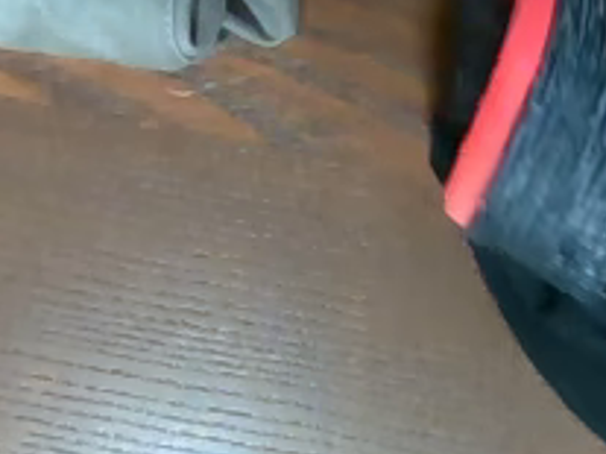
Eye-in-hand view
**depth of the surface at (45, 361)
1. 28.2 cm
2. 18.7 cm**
1.

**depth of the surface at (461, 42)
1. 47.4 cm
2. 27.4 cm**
2.

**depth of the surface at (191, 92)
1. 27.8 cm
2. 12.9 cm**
1.

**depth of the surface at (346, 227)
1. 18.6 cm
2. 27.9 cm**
2.

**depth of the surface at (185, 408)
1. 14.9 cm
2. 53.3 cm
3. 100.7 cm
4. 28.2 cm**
4.

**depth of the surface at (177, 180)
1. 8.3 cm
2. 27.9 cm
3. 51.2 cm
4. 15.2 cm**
2.

